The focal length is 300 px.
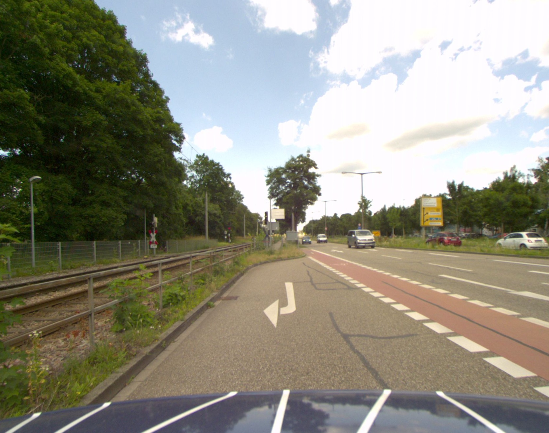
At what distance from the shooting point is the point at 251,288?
960 cm

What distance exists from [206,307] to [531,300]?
24.0 ft

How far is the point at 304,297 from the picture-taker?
7.90 metres

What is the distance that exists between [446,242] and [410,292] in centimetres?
2160

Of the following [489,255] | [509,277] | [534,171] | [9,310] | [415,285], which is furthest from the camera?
[534,171]

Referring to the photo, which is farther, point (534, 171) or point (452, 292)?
point (534, 171)

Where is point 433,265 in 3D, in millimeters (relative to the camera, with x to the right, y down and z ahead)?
(7531, 2300, 13629)

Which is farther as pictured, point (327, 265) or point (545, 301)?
point (327, 265)

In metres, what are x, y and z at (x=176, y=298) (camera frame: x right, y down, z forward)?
(-1.88, 1.61, 5.76)

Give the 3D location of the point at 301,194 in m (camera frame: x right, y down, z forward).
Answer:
(3.58, -2.71, 38.42)

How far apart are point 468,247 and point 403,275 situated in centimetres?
1249

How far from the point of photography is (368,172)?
137 ft

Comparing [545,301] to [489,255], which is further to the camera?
[489,255]

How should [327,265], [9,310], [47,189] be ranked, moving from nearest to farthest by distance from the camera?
[9,310]
[327,265]
[47,189]

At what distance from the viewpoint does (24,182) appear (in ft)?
55.7

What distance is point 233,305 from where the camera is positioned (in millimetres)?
7304

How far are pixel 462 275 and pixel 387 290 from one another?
3998 millimetres

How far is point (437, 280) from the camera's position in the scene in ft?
31.1

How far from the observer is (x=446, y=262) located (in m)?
14.5

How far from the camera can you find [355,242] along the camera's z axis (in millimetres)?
30495

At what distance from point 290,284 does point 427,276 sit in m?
4.96

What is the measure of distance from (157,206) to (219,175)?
41095 mm

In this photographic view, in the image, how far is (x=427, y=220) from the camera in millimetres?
41627
